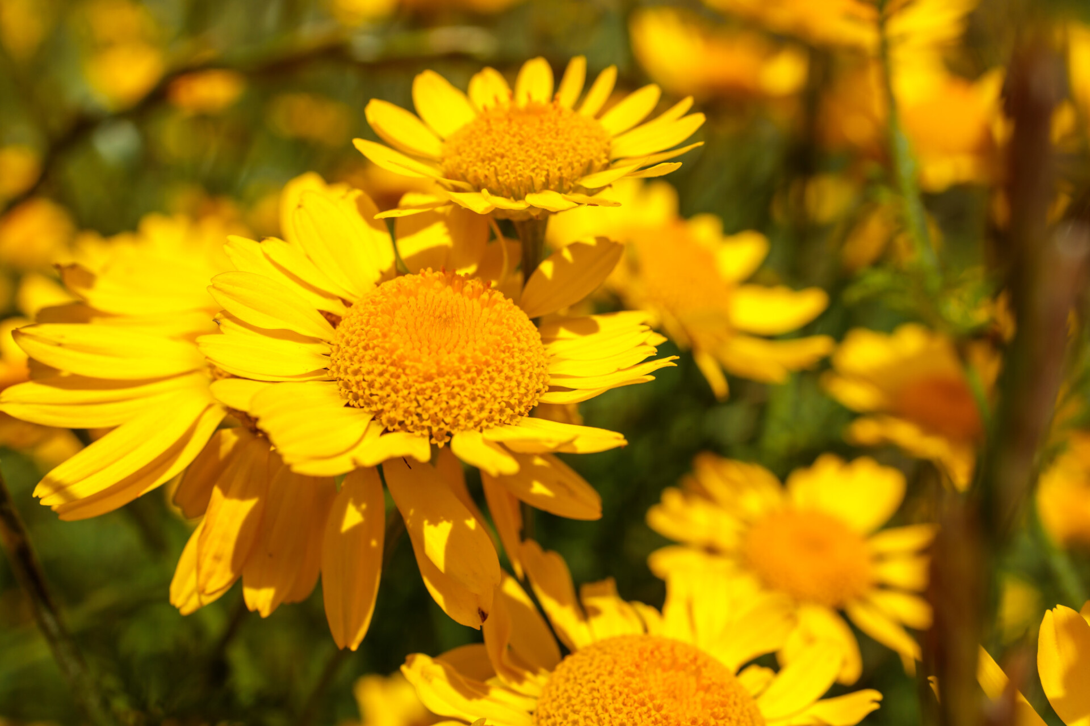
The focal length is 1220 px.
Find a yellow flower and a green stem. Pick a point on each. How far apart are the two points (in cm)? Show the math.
Yellow flower: pixel (424, 370), depth ~ 7.9 cm
Green stem: pixel (531, 244), depth ~ 8.7 cm
Difference in the image plane ~ 1.1 cm
Depth difference = 8.7 - 7.9 = 0.8 cm
Distance = sqrt(difference in the image plane**2 + depth difference**2) = sqrt(1.1**2 + 0.8**2) = 1.4 cm
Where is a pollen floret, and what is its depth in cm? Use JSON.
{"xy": [438, 356], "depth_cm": 8.0}
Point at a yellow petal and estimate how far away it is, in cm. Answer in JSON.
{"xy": [352, 557], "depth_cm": 7.8}
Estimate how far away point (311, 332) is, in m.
0.082
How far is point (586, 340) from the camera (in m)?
0.085
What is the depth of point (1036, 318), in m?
0.053
